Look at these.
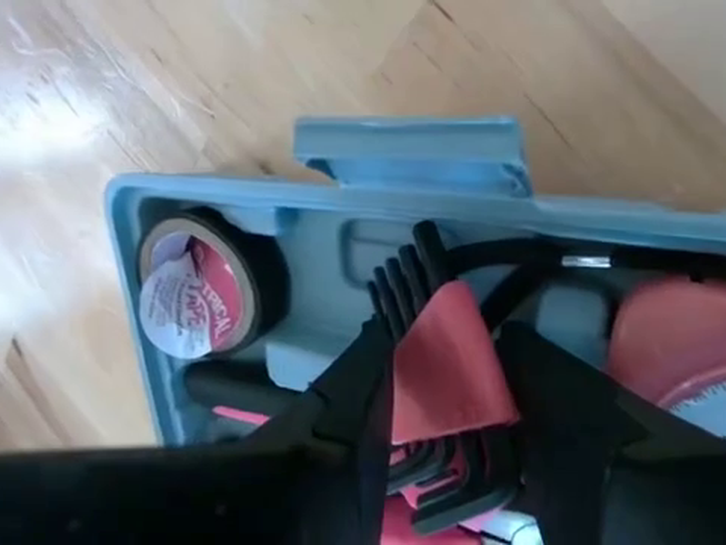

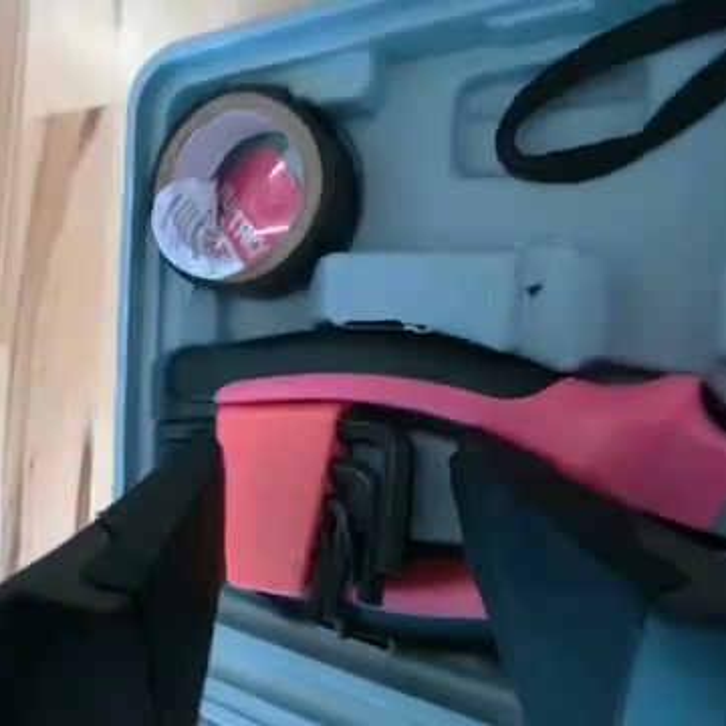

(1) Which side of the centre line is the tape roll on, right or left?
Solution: left
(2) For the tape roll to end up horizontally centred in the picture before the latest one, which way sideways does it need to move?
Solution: right
